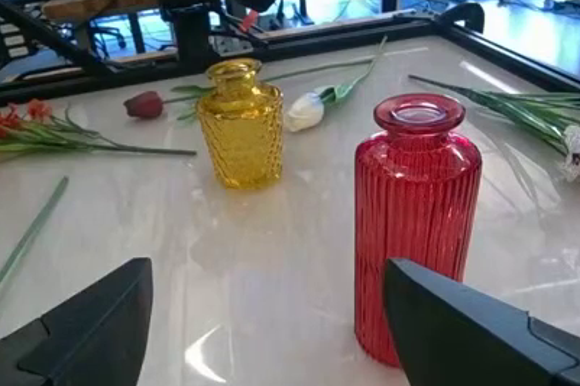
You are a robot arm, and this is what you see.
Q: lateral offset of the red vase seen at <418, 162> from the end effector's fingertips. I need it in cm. For the red vase seen at <418, 162>: 6.3cm to the right.
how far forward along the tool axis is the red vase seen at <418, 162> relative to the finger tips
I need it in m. Something like 0.086m.
